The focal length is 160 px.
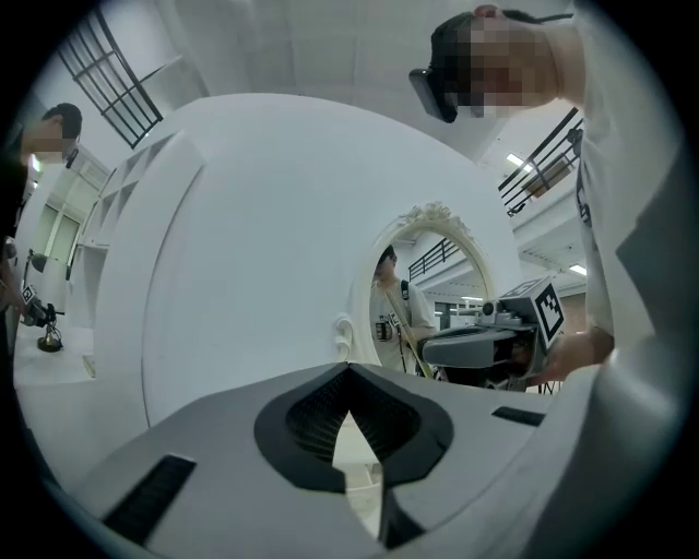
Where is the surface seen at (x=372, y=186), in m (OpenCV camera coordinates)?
(0.100, -0.372, 0.610)

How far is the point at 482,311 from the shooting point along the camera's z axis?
0.614 feet

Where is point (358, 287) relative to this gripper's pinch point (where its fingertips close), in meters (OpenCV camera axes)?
(0.023, -0.026, 0.365)

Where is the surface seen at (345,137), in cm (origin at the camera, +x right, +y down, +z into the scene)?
(-1.2, -72.7, 69.4)

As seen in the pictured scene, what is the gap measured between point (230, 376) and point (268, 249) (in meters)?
0.451

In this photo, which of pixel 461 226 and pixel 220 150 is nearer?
pixel 461 226

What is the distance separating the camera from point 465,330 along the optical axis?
184 millimetres

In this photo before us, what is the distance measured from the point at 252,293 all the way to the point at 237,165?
2.262 ft

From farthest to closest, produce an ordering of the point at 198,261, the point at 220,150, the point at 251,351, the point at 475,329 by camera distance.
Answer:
1. the point at 220,150
2. the point at 198,261
3. the point at 251,351
4. the point at 475,329

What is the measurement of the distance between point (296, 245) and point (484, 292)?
0.715m

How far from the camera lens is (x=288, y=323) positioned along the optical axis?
1.576 feet

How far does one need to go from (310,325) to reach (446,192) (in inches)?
30.58

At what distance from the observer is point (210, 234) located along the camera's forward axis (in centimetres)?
55.0

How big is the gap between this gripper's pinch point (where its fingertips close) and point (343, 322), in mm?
341

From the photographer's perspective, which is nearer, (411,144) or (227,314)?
(227,314)

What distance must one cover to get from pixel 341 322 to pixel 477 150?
14.014ft

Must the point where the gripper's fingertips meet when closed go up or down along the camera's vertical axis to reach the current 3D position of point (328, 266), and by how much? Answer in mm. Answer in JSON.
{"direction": "up", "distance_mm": 90}

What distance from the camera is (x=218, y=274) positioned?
512 mm

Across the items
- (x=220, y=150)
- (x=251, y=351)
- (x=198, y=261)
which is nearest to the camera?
(x=251, y=351)

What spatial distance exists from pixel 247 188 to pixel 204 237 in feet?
0.916

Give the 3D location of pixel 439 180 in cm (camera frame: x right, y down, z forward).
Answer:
(42.5, -45.4, 64.3)

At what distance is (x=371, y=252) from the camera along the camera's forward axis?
1.650 ft

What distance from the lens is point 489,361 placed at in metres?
0.120

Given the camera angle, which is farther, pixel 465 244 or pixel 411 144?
pixel 411 144

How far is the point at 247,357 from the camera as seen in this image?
449 mm

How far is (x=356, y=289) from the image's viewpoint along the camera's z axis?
0.476 metres

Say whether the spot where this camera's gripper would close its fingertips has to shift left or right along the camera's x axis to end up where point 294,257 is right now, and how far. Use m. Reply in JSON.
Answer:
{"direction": "left", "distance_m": 0.186}
